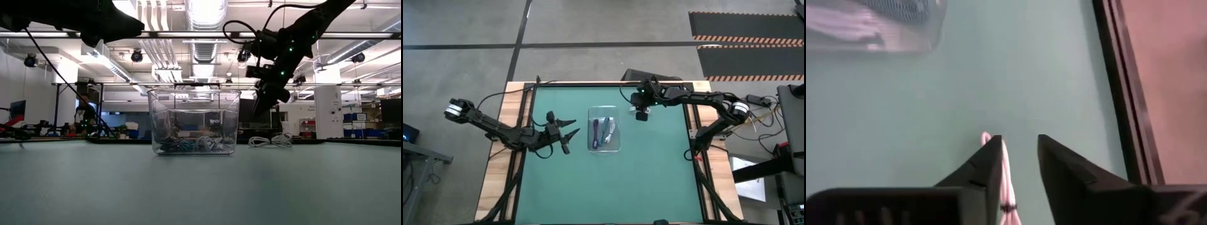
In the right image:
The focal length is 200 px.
Looking at the spot at pixel x=1135, y=164 and the spot at pixel x=1033, y=169, what sits nearer the lens is the spot at pixel x=1033, y=169.
The distance between the lens and the spot at pixel x=819, y=24 is 0.149 metres.
The spot at pixel x=1050, y=168 is at a depth of 0.083 metres.
The image puts the spot at pixel x=900, y=147 at a depth of 0.171 metres.
